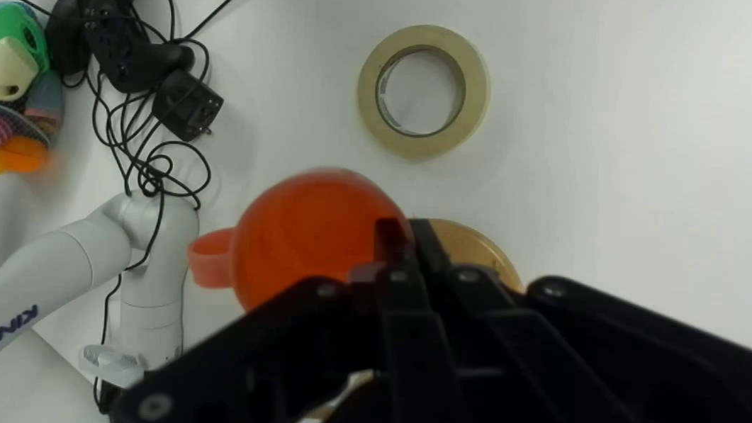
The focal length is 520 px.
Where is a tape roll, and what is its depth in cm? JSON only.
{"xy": [424, 37], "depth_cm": 45.0}
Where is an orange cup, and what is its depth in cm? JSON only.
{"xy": [300, 237], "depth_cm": 17.2}
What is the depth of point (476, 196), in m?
0.469
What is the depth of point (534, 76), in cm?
43.7
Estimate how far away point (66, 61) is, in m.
0.625
